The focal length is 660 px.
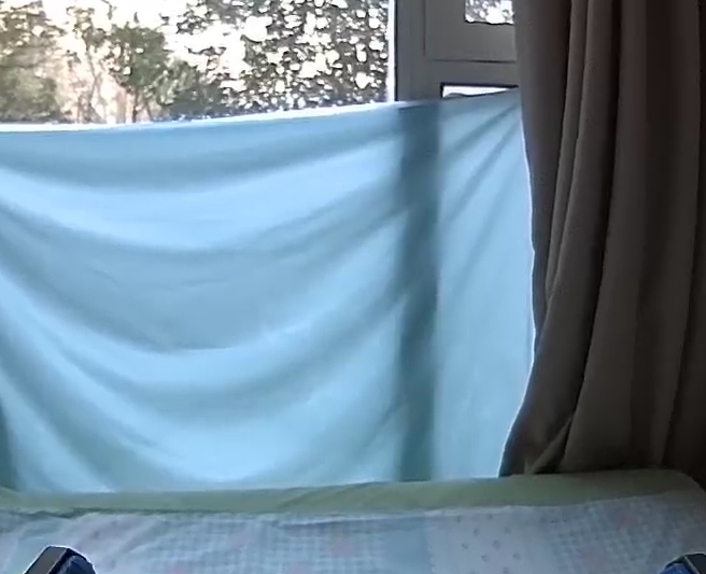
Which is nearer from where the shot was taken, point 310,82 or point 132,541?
point 132,541

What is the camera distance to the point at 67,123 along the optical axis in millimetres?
1160

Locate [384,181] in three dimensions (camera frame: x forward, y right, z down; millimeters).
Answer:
(1172, 55, -189)

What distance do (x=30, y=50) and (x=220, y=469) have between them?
926 millimetres

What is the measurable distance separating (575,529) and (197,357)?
2.451 feet

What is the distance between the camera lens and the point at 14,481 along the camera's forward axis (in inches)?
51.52

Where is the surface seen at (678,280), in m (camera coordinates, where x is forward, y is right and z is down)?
(1.006, 0.536, -0.022)

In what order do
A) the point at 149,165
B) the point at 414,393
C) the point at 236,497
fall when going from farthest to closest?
the point at 414,393, the point at 149,165, the point at 236,497

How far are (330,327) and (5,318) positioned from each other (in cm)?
65.8

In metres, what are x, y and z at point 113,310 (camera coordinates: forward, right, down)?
(1.208, -0.456, 0.037)

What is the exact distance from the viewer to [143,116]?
1165mm

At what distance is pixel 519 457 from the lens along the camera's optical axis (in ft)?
3.789

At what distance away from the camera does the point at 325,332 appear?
48.64 inches

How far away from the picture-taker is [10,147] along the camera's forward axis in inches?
44.23

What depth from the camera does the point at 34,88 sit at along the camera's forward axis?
1.144 metres

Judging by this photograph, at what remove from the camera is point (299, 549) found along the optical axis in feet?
3.009

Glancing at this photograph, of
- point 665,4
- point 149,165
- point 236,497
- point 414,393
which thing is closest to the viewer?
point 665,4

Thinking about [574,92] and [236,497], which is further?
[236,497]

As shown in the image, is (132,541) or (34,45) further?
(34,45)

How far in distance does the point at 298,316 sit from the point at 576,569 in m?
0.662

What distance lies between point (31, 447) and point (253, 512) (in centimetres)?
60.2

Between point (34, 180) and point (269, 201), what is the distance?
45.4 cm

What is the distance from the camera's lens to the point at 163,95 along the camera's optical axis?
3.802ft
